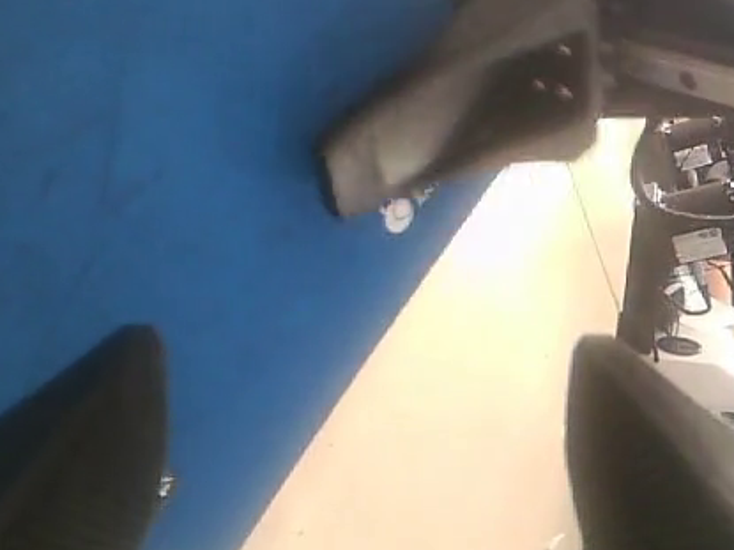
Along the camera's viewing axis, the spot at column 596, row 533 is 11.4 cm out.
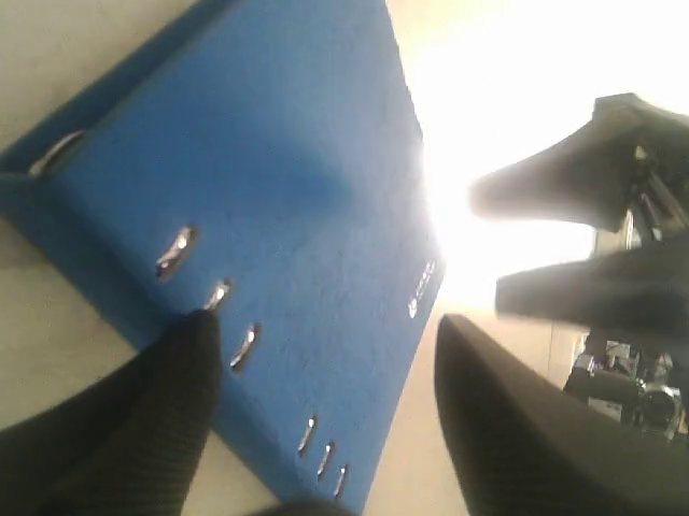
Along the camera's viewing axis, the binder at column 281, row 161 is 15.2 cm out.
